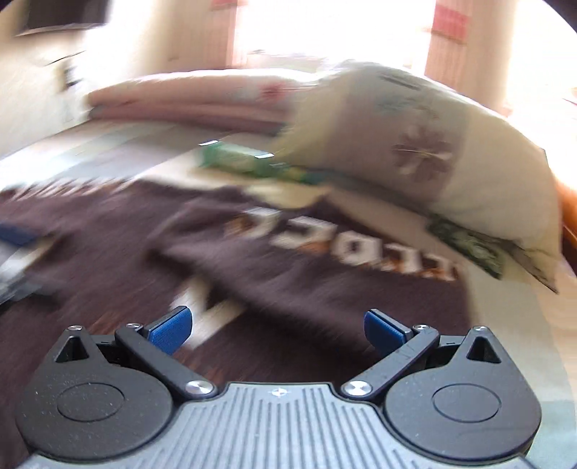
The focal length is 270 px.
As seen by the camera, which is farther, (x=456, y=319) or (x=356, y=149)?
(x=356, y=149)

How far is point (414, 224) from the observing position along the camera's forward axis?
45.6 cm

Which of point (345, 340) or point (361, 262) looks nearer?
point (345, 340)

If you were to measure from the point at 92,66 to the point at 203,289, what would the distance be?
7.490 ft

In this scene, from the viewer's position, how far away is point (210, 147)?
518mm

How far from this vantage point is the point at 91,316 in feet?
0.669

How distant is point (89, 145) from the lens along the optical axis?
0.665 m

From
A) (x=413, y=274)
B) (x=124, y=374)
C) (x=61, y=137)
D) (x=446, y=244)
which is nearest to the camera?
(x=124, y=374)

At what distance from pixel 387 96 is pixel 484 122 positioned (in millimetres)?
236

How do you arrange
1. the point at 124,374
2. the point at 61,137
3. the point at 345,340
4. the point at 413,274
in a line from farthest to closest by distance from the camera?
the point at 61,137, the point at 413,274, the point at 345,340, the point at 124,374

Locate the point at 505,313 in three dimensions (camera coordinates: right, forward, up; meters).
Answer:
(0.335, 0.283, -0.098)

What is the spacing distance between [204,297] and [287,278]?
8.6cm

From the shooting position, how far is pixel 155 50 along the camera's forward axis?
189.3 centimetres

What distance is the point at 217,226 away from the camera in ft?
1.101

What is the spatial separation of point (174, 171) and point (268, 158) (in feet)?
0.666

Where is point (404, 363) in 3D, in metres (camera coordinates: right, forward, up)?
(0.035, 0.065, -0.033)

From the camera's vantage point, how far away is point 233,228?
33.5cm

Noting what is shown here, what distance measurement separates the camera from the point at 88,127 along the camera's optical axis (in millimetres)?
898

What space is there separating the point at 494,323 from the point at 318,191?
38.6 cm

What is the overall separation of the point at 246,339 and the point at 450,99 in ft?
2.023

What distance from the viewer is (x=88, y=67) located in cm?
131.9

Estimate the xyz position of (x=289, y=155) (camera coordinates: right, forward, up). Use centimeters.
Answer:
(2.1, 54.3, 19.3)

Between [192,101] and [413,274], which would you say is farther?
[192,101]
